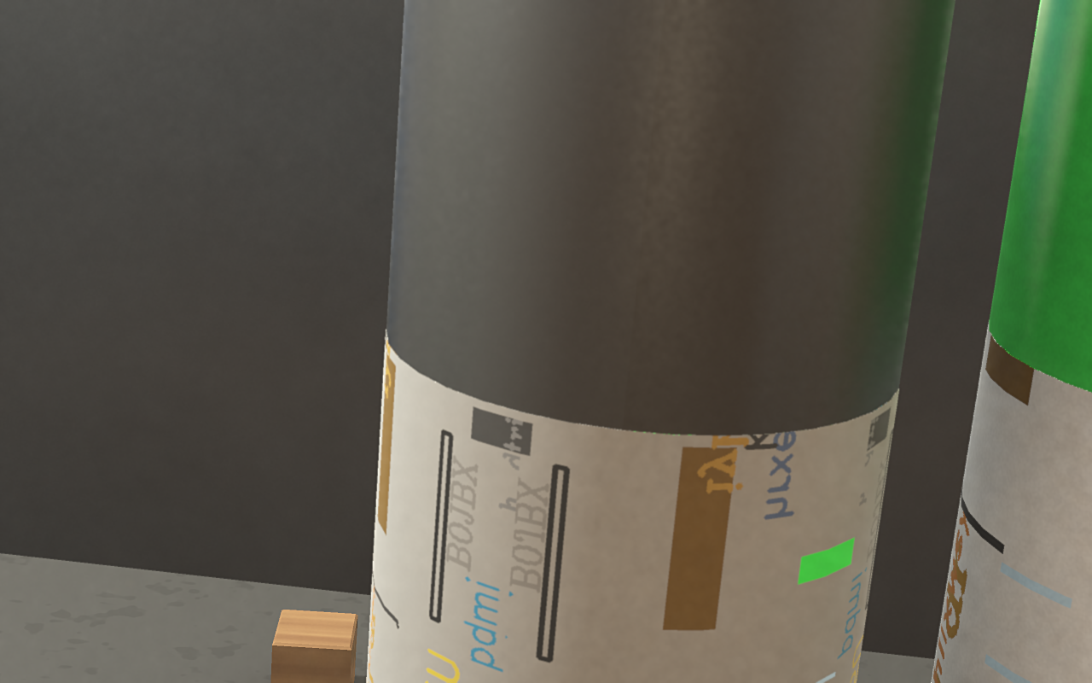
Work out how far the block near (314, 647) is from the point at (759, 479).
9.3 in.
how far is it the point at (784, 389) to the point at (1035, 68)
3.6 in.
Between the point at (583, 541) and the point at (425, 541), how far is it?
1.2 in.
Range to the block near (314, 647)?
18.7 in.
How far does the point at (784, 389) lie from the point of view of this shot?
10.4 in.
